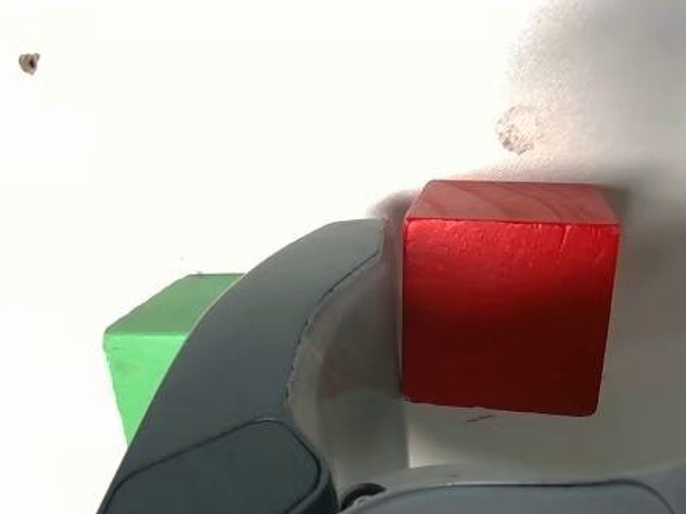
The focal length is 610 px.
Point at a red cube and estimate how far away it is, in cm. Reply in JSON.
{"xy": [508, 271], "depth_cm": 11.6}
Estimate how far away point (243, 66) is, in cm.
14.9
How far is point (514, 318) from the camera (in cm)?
11.9
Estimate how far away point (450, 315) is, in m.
0.121
